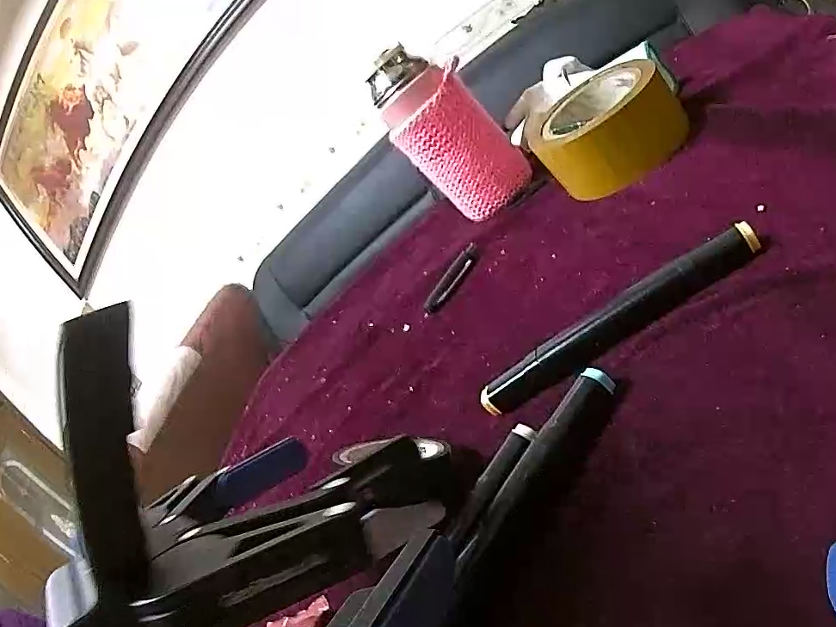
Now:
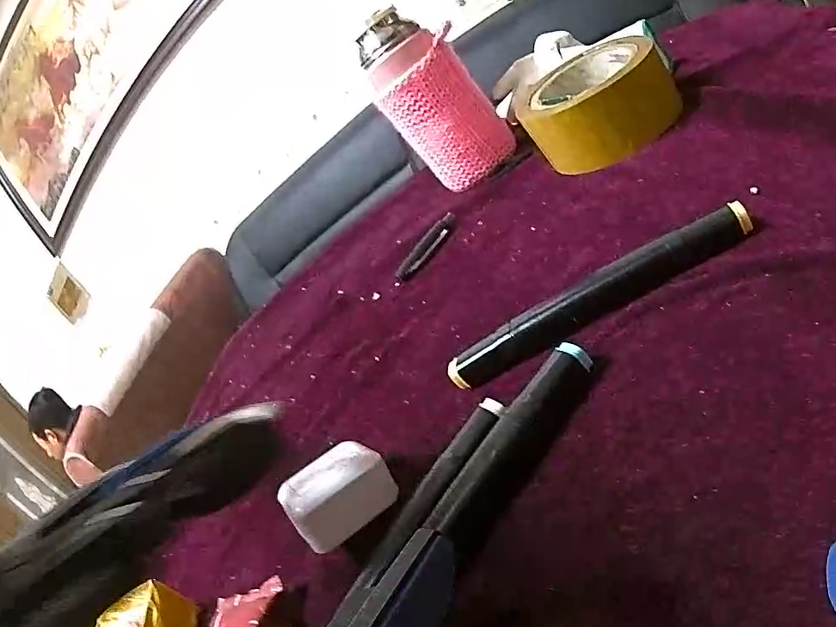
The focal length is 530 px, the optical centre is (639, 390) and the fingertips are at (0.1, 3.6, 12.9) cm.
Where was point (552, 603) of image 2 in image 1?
[582, 613]
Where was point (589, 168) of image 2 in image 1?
[603, 192]
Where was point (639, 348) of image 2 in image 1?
[658, 369]
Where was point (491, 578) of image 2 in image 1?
[527, 593]
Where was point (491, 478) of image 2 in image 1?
[524, 501]
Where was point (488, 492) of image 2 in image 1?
[521, 514]
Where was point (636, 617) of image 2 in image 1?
[655, 622]
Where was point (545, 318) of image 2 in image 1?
[569, 345]
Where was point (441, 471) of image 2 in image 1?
[479, 495]
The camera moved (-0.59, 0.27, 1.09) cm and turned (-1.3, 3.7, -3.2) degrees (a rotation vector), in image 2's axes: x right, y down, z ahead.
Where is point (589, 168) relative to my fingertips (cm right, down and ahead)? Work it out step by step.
Same point in image 1: (603, 192)
Lens distortion: small
Corrected for the turn = (603, 192) rotated by (1.3, -3.7, 3.2) degrees = (580, 174)
Shift in x = 580 − 589 = -9 px, too small to triangulate
Depth by eye ≈ 32.1 cm
Right of the camera ≈ -3.3 cm
Down from the camera ≈ -14.4 cm
From the fingertips = (right, down, depth) − fingertips = (-3.3, -14.4, 32.1) − (0.1, 3.6, 12.9) = (-3.4, -18.0, 19.2) cm
Between the fingers? no
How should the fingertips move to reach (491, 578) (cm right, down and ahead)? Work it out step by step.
Same point in image 1: (527, 593)
Lens distortion: too large to triangulate
Depth by eye ≈ 16.5 cm
Right of the camera ≈ -5.0 cm
Down from the camera ≈ 6.3 cm
From the fingertips = (right, down, depth) − fingertips = (-5.0, 6.3, 16.5) − (0.1, 3.6, 12.9) = (-5.1, 2.7, 3.6) cm
Between the fingers? no
